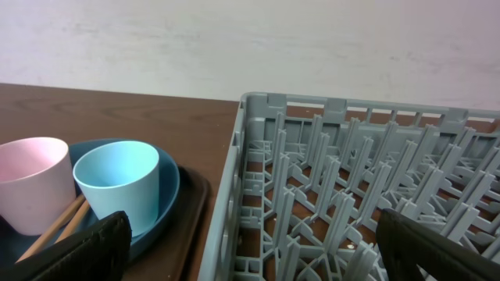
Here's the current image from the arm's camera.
The side of the gripper that the light blue cup at [115, 171] is on is the left.
In the gripper's forward direction, the gap from the tips to the pink cup at [37, 183] measures 117 mm.
The brown tray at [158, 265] lies to the gripper's left.
In the gripper's frame, the brown tray sits relative to its pointing line, up or down, at 143 mm down.
